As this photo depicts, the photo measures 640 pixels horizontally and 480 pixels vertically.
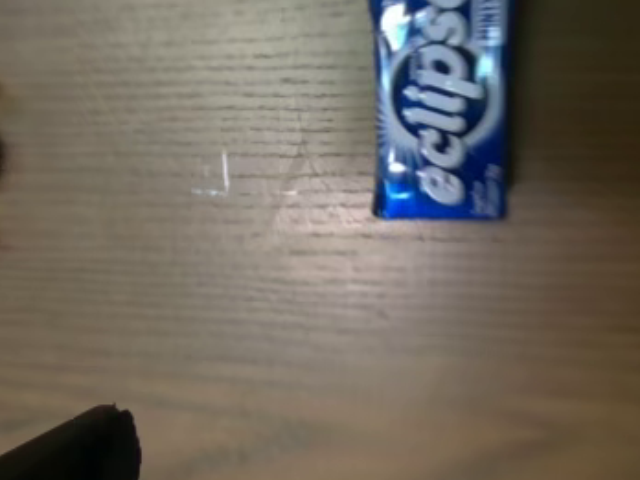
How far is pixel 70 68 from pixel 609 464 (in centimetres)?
22.2

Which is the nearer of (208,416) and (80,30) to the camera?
(80,30)

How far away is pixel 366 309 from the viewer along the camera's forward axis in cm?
20.3

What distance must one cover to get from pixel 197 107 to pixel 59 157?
1.96 inches

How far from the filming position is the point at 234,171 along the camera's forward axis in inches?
7.73

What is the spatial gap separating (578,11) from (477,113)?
0.144 ft

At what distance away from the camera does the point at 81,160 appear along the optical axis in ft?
0.676

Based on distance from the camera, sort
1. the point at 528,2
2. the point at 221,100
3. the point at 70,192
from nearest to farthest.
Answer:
the point at 528,2 < the point at 221,100 < the point at 70,192

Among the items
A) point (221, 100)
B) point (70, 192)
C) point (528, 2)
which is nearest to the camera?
point (528, 2)

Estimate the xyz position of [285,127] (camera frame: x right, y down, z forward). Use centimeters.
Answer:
(-1.0, -3.4, 18.7)

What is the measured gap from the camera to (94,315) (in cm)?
22.6

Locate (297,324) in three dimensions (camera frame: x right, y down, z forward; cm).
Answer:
(-0.7, 2.9, 21.0)

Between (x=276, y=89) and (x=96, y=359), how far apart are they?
0.393ft

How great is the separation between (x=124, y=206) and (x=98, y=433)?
125 mm

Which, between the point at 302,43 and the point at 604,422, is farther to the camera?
the point at 604,422

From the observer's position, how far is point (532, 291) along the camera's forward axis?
0.616 ft

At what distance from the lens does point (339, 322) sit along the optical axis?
20.7cm

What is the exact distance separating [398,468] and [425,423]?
2.2cm

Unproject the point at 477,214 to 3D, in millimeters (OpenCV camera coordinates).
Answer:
(44, -7, 162)

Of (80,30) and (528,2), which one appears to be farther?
(80,30)

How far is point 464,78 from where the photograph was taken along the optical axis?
15.0cm

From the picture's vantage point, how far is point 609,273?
0.590 ft

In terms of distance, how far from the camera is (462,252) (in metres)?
0.189
